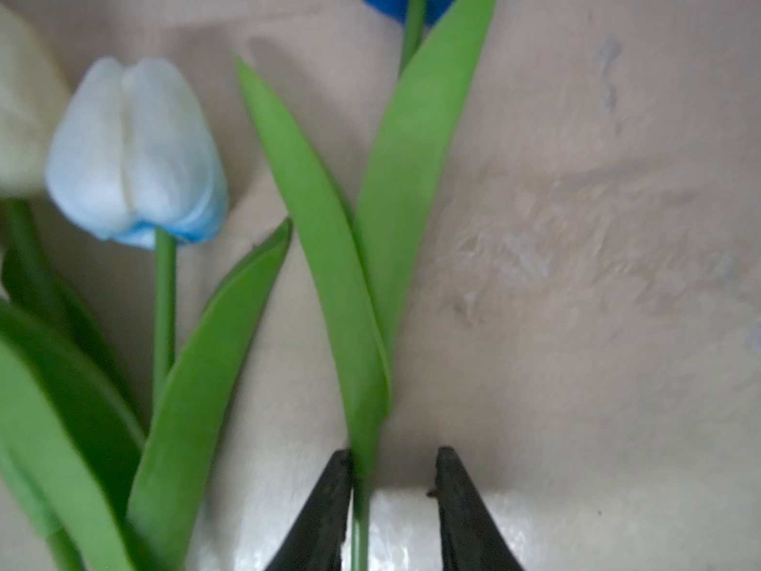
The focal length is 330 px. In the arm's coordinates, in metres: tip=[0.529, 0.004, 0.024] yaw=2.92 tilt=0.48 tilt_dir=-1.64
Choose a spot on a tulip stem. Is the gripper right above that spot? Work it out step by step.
Tulip stem: at (359, 522)
Going straight down, the gripper lands at: (391, 464)
Offset right in the picture ≈ -0.010 m
Offset up in the picture ≈ -0.016 m
Picture right, in the arm's axes = (cos(yaw), sin(yaw)) = (cos(2.92), sin(2.92)) = (-0.976, 0.220)
Picture up, in the arm's axes = (-sin(yaw), cos(yaw)) = (-0.220, -0.976)
Move = offset right * picture right + offset up * picture up = -0.010 * (-0.976, 0.220) + (-0.016) * (-0.220, -0.976) = (0.013, 0.013) m
New position = tip + move = (0.529, 0.004) + (0.013, 0.013) = (0.542, 0.017) m
Distance to move = sqrt(0.013^2 + 0.013^2) = 0.018 m
Lined up (within 0.02 m)? 0.018 < 0.02, so yes
